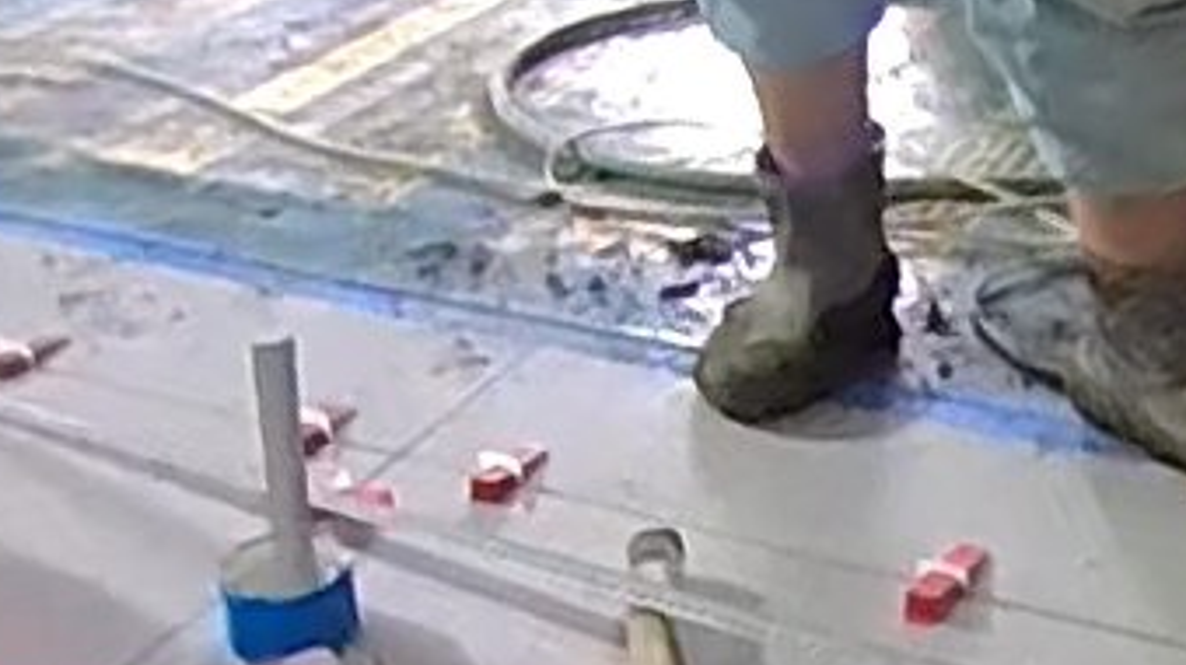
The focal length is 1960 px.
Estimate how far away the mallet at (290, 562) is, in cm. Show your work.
Edges: (252, 345), (296, 656)
Actual size ≈ 17.6 cm
Size in pixels = √((296 - 252)² + (656 - 345)²) = 314 px
Distance = focal length · actual size / size in pixels = 1960 · 17.6 / 314 = 109.9 cm
